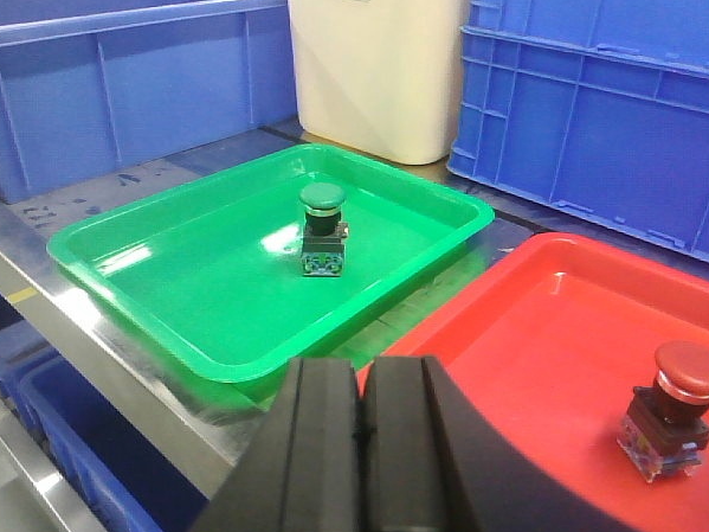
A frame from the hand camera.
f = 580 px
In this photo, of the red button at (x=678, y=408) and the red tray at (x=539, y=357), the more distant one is the red tray.
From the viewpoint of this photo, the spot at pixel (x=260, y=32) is 71.7 cm away.
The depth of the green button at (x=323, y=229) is 46.7 cm.
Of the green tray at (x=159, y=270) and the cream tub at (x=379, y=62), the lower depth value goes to the green tray.
